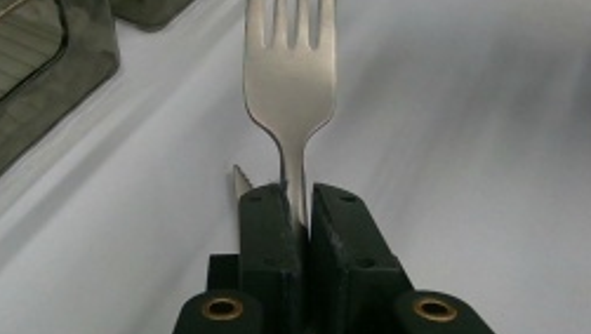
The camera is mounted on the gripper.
The fork at pixel <290, 55> has a depth from the camera of 12.3 cm.
Measured from the camera, the surface at <88, 48> is 22.0 cm away.
distance from the surface at <104, 17> to the fork at pixel <290, 55> is roughly 13.6 cm
For the surface at <227, 1> versus the surface at <104, 17>, the deeper object is the surface at <227, 1>.
The surface at <535, 161> sits 24.4 cm from the camera.
